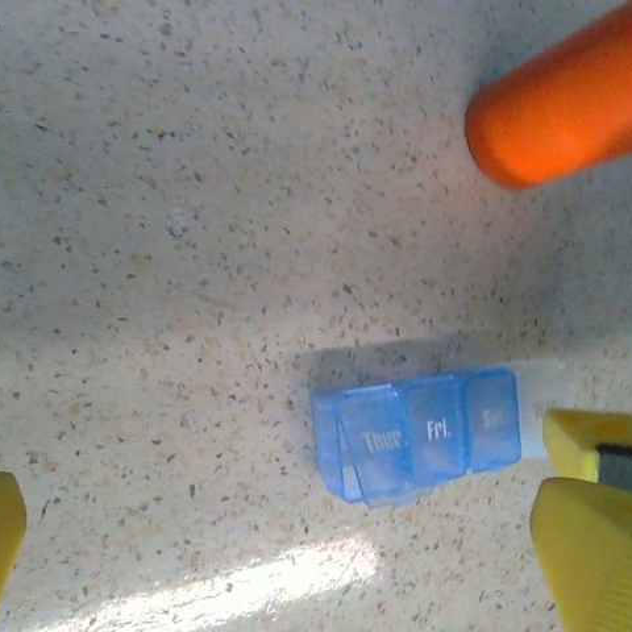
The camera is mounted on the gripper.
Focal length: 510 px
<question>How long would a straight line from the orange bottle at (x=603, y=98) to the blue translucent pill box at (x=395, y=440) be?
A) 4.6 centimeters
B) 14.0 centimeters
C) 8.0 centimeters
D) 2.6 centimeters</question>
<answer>B) 14.0 centimeters</answer>
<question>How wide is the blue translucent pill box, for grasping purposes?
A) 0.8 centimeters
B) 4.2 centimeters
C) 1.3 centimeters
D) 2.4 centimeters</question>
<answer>B) 4.2 centimeters</answer>
